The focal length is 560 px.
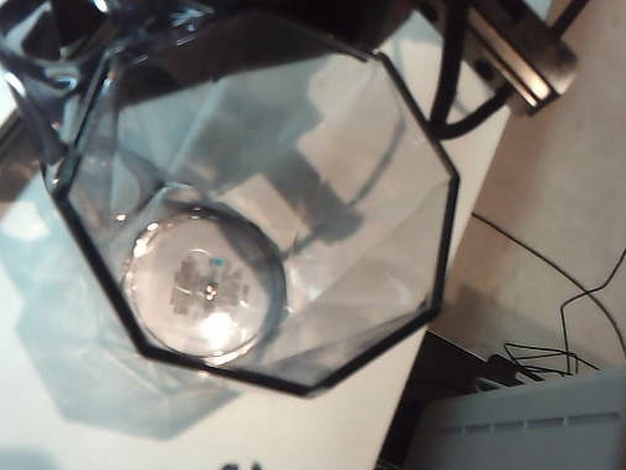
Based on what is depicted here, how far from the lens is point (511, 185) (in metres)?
1.145

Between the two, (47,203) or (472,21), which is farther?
(47,203)

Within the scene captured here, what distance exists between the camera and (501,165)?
1149 millimetres

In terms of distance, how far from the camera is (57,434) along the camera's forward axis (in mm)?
176

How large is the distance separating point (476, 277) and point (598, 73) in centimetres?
59.9

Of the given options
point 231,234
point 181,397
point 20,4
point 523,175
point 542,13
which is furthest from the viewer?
point 523,175

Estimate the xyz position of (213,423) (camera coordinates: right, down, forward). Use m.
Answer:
(-0.035, 0.065, 0.192)

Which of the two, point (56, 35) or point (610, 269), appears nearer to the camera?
point (56, 35)

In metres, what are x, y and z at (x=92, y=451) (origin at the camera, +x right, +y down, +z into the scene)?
(-0.071, 0.070, 0.178)

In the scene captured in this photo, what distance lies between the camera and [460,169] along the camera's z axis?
0.254m

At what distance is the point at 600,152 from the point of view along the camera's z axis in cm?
124.6

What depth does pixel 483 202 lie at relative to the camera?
3.657ft

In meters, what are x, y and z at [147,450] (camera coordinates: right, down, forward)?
(-0.055, 0.072, 0.183)

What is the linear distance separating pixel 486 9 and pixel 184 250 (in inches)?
4.92

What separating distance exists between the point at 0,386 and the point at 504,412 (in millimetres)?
587

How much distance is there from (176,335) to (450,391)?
0.721m

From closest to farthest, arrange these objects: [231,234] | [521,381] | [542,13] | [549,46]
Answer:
[549,46] → [231,234] → [542,13] → [521,381]

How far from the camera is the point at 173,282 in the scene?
0.660 ft

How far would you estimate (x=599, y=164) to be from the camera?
1.236m

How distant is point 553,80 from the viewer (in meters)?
0.144

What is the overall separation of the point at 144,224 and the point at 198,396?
0.210 feet

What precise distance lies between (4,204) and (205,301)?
75mm

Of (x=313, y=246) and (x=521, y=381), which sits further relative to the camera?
(x=521, y=381)
